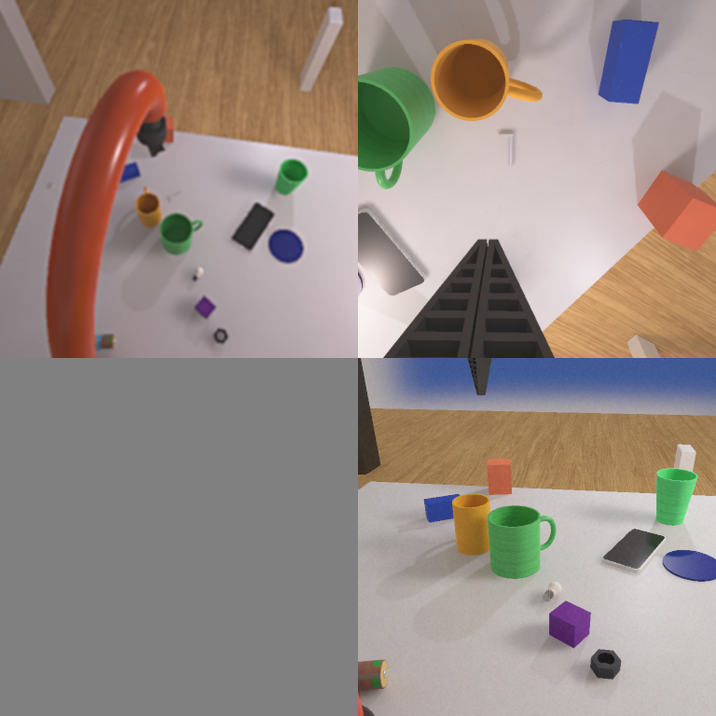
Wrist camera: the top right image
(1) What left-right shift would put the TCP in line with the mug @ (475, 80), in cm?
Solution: It's 3.4 centimeters left.
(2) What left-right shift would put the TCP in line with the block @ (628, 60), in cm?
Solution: It's 12.5 centimeters right.
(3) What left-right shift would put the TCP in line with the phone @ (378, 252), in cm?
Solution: It's 18.9 centimeters left.
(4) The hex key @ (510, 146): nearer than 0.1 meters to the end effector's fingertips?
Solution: No
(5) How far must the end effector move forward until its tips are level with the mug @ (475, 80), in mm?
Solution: Around 269 millimeters to go.
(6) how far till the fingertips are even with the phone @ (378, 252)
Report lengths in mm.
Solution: I'd say 262 millimeters.
